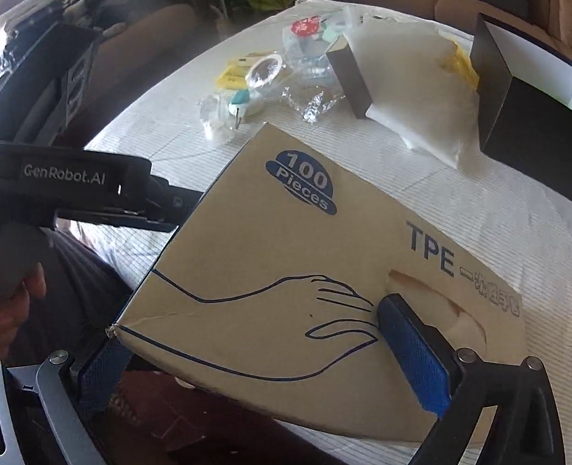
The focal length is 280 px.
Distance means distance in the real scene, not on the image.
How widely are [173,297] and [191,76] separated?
1.624ft

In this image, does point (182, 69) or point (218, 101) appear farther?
point (182, 69)

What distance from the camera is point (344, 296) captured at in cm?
11.3

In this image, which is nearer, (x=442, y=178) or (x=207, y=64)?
(x=442, y=178)

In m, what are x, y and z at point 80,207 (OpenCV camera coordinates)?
(-0.074, -0.008, 0.081)

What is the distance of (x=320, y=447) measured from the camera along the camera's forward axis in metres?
0.17

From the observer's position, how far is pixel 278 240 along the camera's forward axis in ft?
0.36

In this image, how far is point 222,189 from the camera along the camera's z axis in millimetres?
110

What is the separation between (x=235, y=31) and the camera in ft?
3.76

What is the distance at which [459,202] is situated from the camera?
0.26 meters

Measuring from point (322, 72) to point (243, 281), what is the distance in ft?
1.01

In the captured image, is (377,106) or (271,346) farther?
(377,106)

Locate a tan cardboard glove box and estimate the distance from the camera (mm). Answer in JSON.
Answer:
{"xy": [291, 267], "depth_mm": 108}

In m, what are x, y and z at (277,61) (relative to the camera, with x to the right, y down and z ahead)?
(-0.007, -0.221, 0.316)

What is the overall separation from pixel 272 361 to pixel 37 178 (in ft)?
0.35

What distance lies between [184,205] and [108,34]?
100.2cm

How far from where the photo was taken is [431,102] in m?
0.30

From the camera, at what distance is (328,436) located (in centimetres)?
17.0
